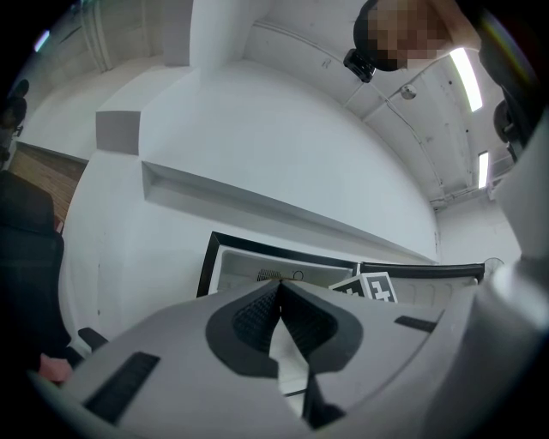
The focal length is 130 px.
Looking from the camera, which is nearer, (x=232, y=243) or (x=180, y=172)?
(x=232, y=243)

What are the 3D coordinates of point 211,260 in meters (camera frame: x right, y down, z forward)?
(-0.124, 0.080, 0.227)

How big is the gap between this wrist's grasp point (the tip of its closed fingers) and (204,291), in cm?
19.4

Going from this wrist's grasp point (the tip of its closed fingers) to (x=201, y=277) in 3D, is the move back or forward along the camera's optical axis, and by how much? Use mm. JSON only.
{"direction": "forward", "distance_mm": 105}

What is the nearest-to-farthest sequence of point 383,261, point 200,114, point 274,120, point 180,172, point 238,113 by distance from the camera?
1. point 180,172
2. point 200,114
3. point 238,113
4. point 274,120
5. point 383,261

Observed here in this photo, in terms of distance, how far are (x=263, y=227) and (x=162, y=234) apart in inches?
21.23

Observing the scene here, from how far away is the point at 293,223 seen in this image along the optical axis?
2.634ft

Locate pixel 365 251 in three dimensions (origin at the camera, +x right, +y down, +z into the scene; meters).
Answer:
(0.803, 0.298, 1.007)

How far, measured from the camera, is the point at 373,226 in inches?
34.26

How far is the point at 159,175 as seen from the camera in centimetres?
54.2

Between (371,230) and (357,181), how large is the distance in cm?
39.8

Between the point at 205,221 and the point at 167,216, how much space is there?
20.5 cm

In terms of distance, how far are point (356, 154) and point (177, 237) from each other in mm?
1479

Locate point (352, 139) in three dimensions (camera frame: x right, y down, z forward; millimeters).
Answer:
(769, -796, 1067)

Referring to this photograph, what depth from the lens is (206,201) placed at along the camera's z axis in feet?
2.104

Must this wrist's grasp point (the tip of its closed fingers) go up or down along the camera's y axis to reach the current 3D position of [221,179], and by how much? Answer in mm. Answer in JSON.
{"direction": "up", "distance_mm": 228}

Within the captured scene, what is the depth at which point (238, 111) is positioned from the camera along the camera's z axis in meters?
0.656

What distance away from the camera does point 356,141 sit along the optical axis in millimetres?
1081

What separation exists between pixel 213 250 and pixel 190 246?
45.7cm

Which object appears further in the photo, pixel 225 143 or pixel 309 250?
pixel 309 250

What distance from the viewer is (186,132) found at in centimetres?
51.8

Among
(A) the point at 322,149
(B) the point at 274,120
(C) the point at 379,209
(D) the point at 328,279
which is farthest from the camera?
(C) the point at 379,209

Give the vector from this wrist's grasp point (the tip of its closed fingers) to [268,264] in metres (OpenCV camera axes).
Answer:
(-0.038, 0.119, 0.357)

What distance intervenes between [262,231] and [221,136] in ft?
1.842

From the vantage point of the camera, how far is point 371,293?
0.480 feet

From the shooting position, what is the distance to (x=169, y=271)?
0.500m

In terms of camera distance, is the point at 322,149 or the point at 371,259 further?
the point at 371,259
